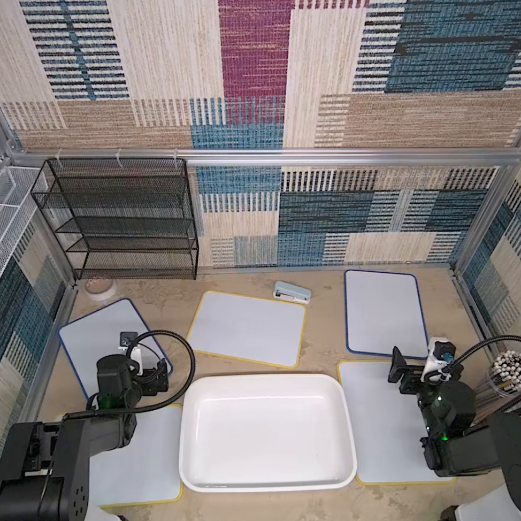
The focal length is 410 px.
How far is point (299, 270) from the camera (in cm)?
126.4
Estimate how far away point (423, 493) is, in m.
0.83
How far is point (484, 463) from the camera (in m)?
0.60
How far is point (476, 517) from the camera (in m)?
0.62
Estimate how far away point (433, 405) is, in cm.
74.6
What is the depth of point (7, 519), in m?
0.44
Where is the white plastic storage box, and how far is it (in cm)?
(270, 433), 89.9 cm
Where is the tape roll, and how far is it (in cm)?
(97, 285), 119.9 cm
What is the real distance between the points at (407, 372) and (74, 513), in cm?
64.4
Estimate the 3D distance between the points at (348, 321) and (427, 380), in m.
0.34
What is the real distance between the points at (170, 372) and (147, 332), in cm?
24.0
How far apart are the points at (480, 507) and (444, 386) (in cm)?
19.7
